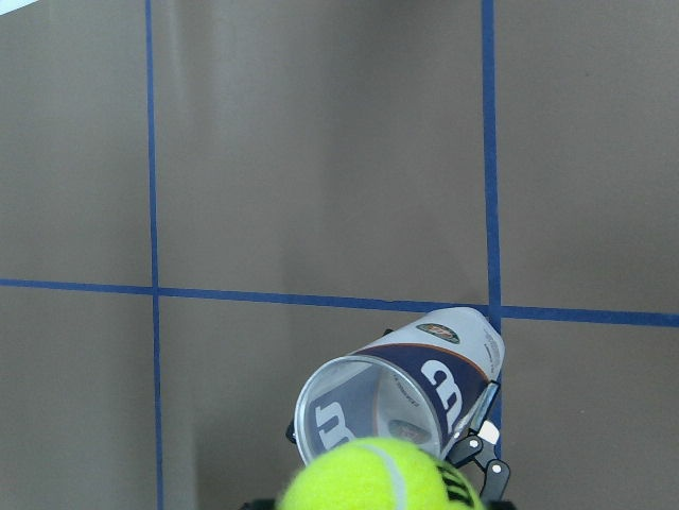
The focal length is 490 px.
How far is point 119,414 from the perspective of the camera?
24.40 inches

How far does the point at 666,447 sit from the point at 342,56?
1.380ft

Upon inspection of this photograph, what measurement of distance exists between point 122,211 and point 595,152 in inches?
20.53

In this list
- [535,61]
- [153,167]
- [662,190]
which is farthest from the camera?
[153,167]

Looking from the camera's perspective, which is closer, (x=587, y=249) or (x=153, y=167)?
(x=587, y=249)

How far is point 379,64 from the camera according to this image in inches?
17.71

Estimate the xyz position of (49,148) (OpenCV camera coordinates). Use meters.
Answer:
(-0.398, -0.144, 0.670)

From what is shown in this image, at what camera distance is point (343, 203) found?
471mm

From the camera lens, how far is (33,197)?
68.9 centimetres

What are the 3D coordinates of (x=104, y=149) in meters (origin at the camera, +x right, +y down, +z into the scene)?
(-0.298, -0.131, 0.619)

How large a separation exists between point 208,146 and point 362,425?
14.61 inches

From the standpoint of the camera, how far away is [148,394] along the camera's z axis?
1.954ft

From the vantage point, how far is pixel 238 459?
0.54 meters

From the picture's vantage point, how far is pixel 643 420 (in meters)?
0.36

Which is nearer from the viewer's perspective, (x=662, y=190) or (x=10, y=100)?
(x=662, y=190)

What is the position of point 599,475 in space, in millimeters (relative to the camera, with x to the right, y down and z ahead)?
(201, 172, 377)

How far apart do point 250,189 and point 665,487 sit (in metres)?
0.44

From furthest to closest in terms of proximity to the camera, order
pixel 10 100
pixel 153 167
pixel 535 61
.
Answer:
1. pixel 10 100
2. pixel 153 167
3. pixel 535 61

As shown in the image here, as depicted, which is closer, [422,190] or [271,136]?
[422,190]

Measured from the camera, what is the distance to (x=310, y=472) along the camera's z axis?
132 mm

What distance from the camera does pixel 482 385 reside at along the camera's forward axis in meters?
0.30

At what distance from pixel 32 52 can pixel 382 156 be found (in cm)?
55.7

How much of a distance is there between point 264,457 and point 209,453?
0.08 metres
